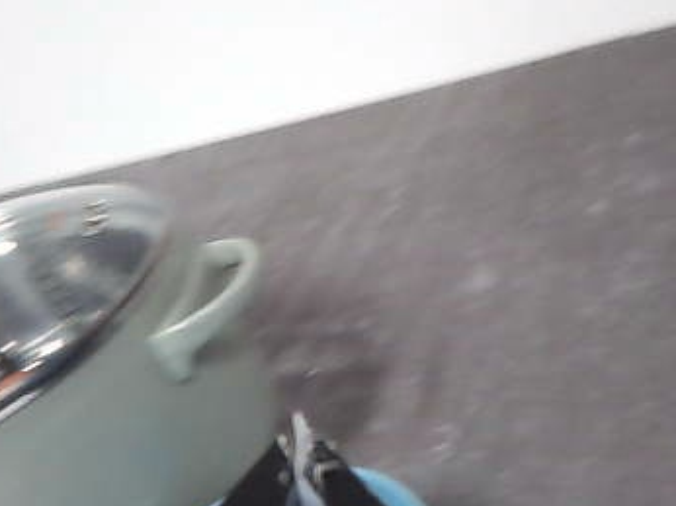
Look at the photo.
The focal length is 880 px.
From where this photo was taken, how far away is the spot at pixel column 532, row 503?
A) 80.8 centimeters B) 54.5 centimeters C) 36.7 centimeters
C
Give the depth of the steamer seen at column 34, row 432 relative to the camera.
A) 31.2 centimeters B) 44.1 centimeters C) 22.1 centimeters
A
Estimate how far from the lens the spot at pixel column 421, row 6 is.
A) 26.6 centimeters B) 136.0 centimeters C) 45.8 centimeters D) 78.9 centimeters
D
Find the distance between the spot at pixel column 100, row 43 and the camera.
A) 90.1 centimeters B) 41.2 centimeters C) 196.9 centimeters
A
